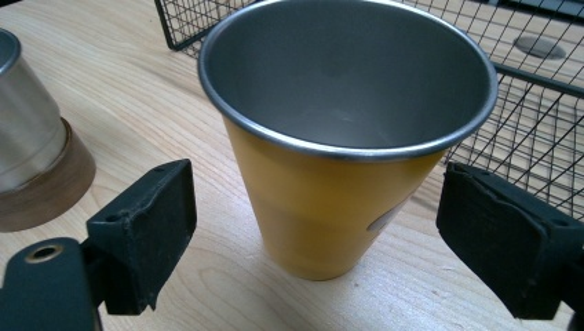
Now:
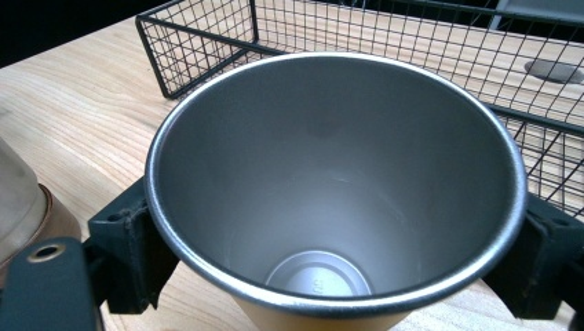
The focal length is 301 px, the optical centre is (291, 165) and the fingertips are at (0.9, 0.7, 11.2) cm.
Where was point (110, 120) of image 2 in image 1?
[115, 67]
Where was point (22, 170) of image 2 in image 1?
[46, 95]
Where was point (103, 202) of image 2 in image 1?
[115, 141]
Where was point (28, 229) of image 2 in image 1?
[50, 155]
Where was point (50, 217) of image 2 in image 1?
[69, 146]
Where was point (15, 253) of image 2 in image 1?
[38, 175]
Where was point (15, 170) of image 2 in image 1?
[40, 93]
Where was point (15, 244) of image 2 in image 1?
[39, 168]
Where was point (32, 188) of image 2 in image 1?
[55, 115]
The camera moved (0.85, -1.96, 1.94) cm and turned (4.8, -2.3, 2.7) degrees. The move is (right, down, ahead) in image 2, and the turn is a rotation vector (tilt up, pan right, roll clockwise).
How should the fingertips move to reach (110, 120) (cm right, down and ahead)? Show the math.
Match in image 1: (115, 67)
Lens distortion: small
Without the rotation = (115, 67) rotated by (-4.8, 2.3, -2.7) degrees = (131, 104)
Shift in x = 131 - 110 = 21 px
Pixels from centre = 131 - 291 = -160 px
Depth = (focal length × move right - pixels from centre × move ahead) / shift = (301 × 0.85 - (-160) × 1.94) / 21 = (255.85 - (-310.4)) / 21 = 566.25 / 21 = 27.0 cm
Right of the camera ≈ -16.4 cm
Down from the camera ≈ -4.0 cm
Offset = (right, down, depth) - fingertips = (-16.4, -4.0, 27.0) - (0.9, 0.7, 11.2) = (-17.3, -4.7, 15.8) cm
Would closing now pinch that exact spot? no
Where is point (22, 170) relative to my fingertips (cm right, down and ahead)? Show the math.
Match in image 1: (46, 95)
Lens distortion: small
Without the rotation = (46, 95) rotated by (-4.8, 2.3, -2.7) degrees = (66, 134)
Shift in x = 66 - 22 = 44 px
Pixels from centre = 66 - 291 = -225 px
Depth = (focal length × move right - pixels from centre × move ahead) / shift = (301 × 0.85 - (-225) × 1.94) / 44 = (255.85 - (-436.5)) / 44 = 692.35 / 44 = 15.7 cm
Right of the camera ≈ -14.2 cm
Down from the camera ≈ 0.3 cm
Offset = (right, down, depth) - fingertips = (-14.2, 0.3, 15.7) - (0.9, 0.7, 11.2) = (-15.1, -0.4, 4.5) cm
Would closing now pinch that exact spot? no
